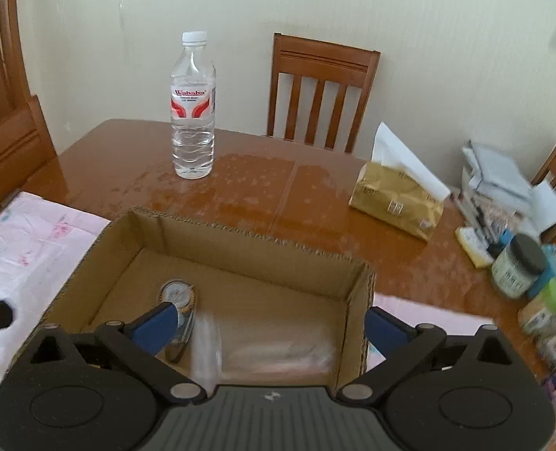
As for pixel (106, 30) and pixel (119, 310), the farther away is pixel (106, 30).
Pixel (45, 331) lies at a distance from pixel (284, 224) of about 32.4 centimeters.
The camera's distance to pixel (45, 331) comes out to 6.8 centimeters.
Relative to the camera, pixel (422, 48) sits at a depth of 81.8 centimeters.
